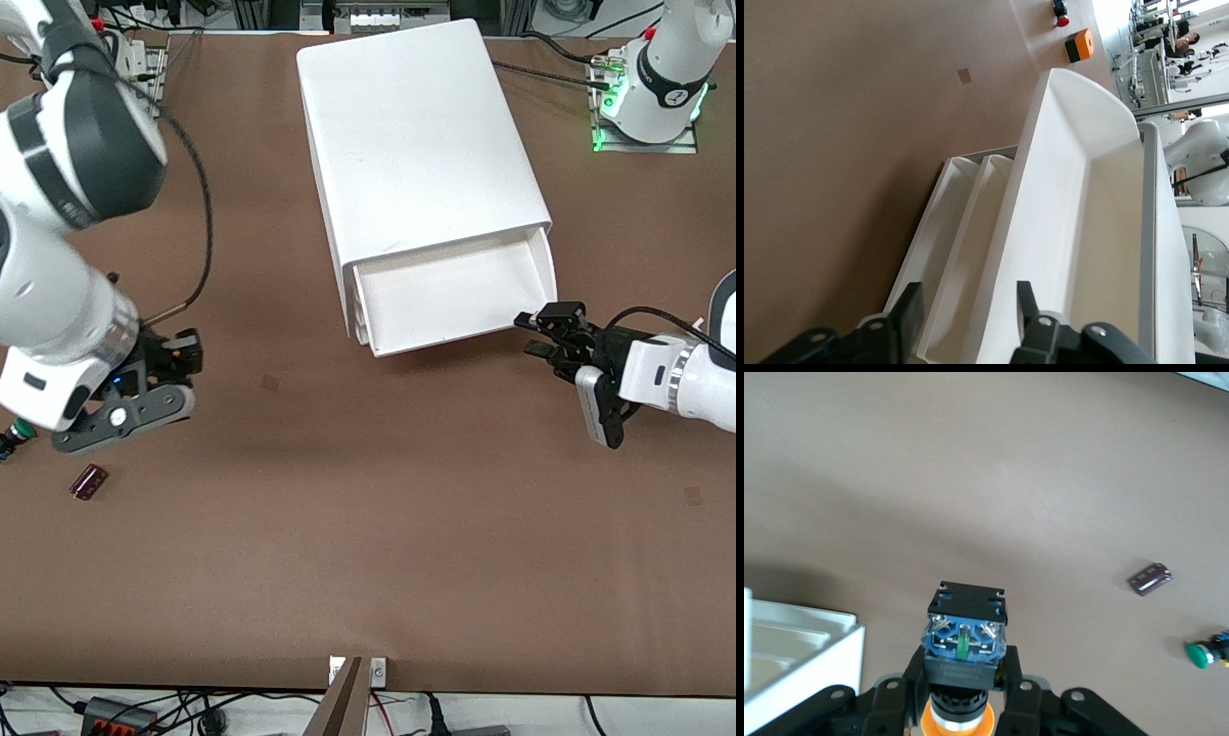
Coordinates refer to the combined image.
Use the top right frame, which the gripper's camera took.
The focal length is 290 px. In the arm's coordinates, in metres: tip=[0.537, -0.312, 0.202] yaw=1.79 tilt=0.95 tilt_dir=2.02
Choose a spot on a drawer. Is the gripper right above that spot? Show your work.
Drawer: pixel (1077, 189)
Where the gripper would land: (807, 262)
Gap right in the image ≈ 0.197 m
Gap up in the image ≈ 0.071 m
Image right, in the arm's axes = (cos(yaw), sin(yaw)) = (cos(1.79), sin(1.79)) = (-0.217, 0.976)
Image up, in the arm's axes = (-sin(yaw), cos(yaw)) = (-0.976, -0.217)
Move = gap right × image right + gap up × image up = 0.197 × (-0.217, 0.976) + 0.071 × (-0.976, -0.217) = (-0.112, 0.177) m
New position = tip + move = (0.537, -0.312) + (-0.112, 0.177) = (0.425, -0.135) m
Length of the move = √((-0.112)² + 0.177²) = 0.209 m
Lined up (within 0.02 m)? 0.209 ≥ 0.02, so no
